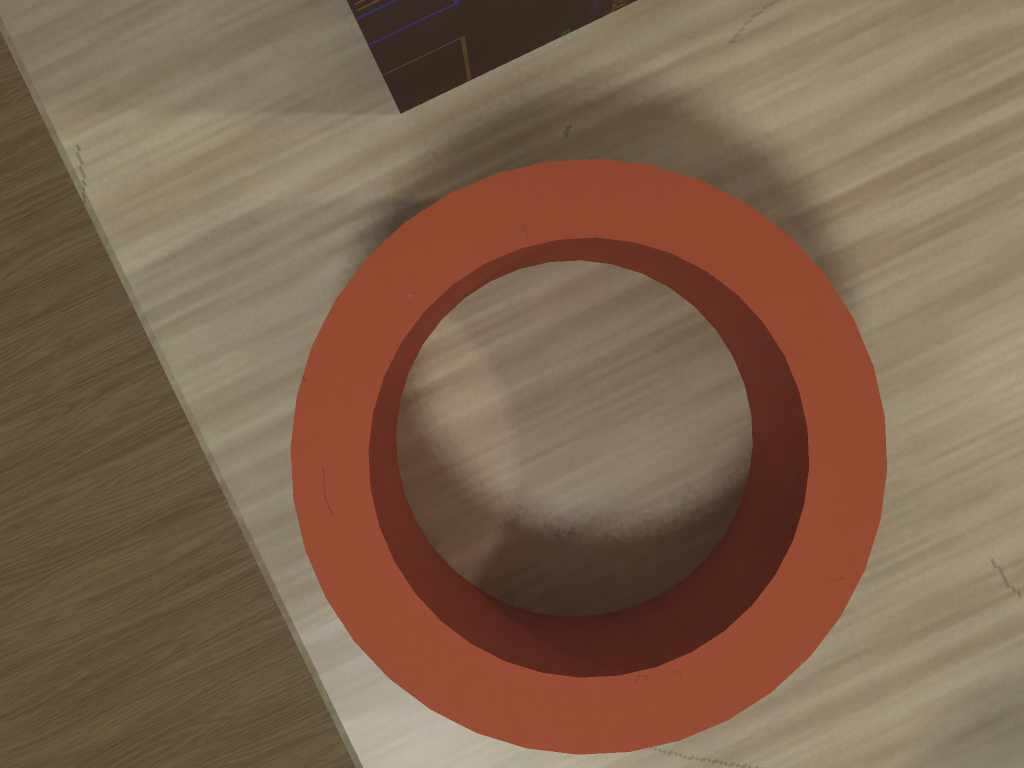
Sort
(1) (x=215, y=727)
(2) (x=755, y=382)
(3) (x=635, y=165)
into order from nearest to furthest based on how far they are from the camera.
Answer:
(3) (x=635, y=165), (2) (x=755, y=382), (1) (x=215, y=727)

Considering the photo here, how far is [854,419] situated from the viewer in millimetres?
203

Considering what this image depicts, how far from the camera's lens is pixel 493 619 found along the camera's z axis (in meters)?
0.231

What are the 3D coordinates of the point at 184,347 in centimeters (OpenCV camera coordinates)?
(-7.0, -0.8, 25.1)

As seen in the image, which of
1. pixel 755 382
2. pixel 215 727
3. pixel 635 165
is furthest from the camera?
pixel 215 727

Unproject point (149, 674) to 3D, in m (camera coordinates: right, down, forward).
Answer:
(-0.317, 0.254, 1.032)

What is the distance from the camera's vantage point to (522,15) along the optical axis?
0.219 m

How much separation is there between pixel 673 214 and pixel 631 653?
8.0 cm

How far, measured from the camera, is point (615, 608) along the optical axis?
25.2cm

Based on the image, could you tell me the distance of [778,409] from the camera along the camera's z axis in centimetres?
22.3

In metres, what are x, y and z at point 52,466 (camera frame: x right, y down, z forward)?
(-0.401, 0.072, 1.028)

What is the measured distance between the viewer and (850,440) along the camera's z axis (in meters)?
0.203

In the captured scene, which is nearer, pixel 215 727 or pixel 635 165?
pixel 635 165

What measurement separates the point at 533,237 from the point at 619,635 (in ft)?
0.268

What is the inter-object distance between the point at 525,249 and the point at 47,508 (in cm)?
92.7

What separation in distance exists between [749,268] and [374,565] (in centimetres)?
8.2

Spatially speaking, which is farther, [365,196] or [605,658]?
[365,196]

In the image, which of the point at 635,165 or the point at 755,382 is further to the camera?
the point at 755,382

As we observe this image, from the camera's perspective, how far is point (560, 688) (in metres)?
0.204

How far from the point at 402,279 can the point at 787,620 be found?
89mm

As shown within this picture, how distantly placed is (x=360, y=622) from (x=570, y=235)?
0.076 metres

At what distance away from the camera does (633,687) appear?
0.204 meters

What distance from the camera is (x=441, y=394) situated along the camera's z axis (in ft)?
0.824
